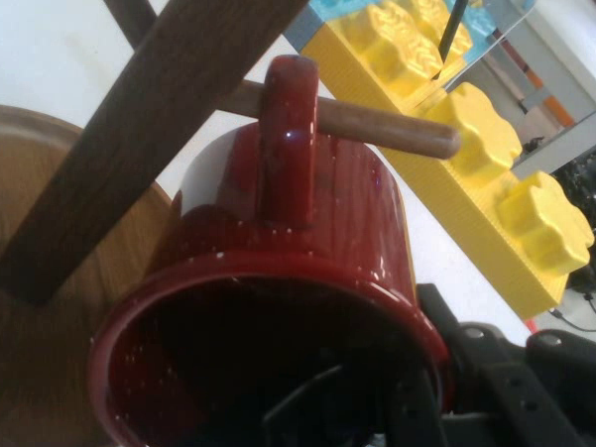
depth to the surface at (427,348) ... 13.1 cm
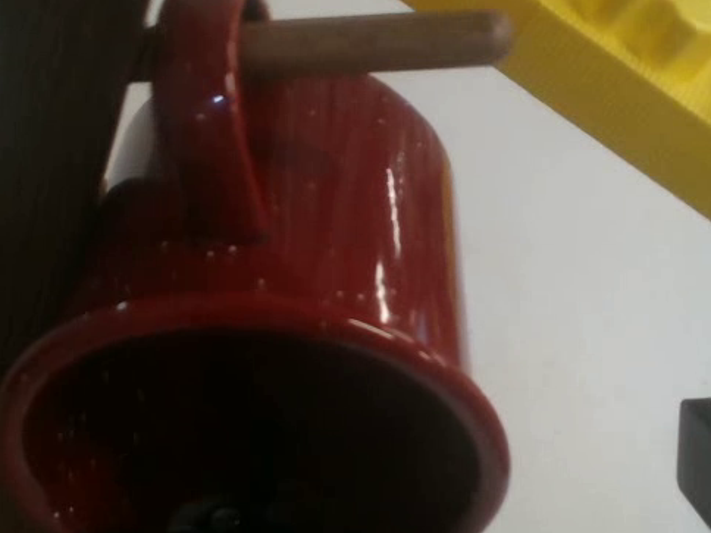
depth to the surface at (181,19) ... 14.9 cm
